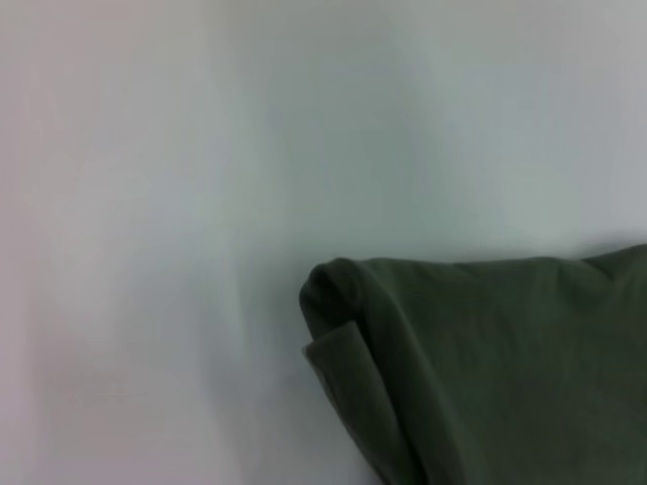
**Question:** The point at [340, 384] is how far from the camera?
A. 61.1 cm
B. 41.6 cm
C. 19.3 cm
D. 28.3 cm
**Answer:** D. 28.3 cm

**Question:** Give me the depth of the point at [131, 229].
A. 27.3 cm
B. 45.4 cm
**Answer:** A. 27.3 cm

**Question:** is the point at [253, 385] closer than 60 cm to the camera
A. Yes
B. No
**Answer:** A. Yes

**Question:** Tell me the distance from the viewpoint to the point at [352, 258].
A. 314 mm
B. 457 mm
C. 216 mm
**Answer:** A. 314 mm

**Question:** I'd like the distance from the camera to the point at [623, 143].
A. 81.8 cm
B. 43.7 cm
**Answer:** B. 43.7 cm

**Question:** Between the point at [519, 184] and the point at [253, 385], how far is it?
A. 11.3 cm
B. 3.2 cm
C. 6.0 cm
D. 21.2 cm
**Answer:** D. 21.2 cm

